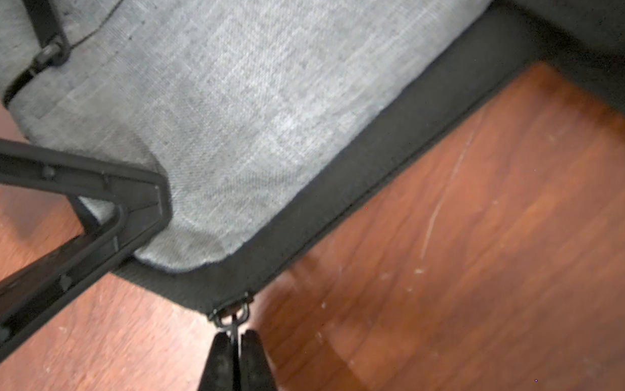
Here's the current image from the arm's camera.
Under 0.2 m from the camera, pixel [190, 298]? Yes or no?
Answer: yes
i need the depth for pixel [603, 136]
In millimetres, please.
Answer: 94 mm
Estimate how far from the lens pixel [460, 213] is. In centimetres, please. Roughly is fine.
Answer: 10 cm
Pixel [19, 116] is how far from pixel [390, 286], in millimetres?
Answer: 133 mm
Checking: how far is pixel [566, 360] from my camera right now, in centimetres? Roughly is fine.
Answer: 10 cm
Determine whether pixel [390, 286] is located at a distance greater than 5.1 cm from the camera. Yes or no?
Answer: yes
